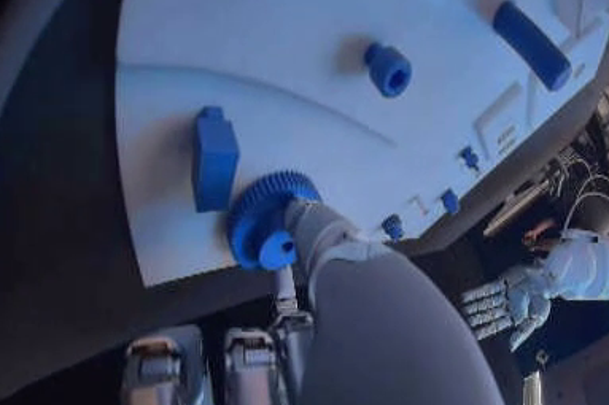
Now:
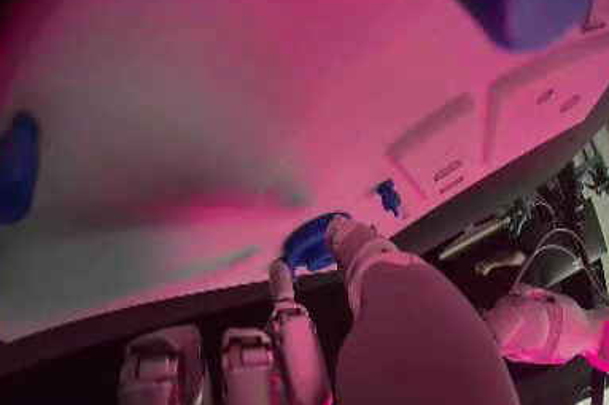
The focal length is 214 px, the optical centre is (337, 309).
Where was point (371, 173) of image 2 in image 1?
[462, 141]
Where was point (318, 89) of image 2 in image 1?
[459, 88]
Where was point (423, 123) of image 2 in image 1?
[494, 103]
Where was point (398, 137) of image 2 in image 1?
[480, 114]
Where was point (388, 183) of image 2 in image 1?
[468, 149]
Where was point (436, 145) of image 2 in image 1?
[501, 117]
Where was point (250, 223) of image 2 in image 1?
[392, 176]
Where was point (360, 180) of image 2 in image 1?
[455, 146]
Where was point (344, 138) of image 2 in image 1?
[457, 116]
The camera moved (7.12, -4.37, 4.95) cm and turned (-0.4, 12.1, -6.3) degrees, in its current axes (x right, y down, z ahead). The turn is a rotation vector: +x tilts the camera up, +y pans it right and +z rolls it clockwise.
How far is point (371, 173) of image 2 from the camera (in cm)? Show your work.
In image 1: (462, 141)
Lens distortion: too large to triangulate
Estimated depth ≈ 12.6 cm
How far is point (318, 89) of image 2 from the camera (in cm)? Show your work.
In image 1: (459, 88)
Lens distortion: too large to triangulate
Estimated depth ≈ 5.5 cm
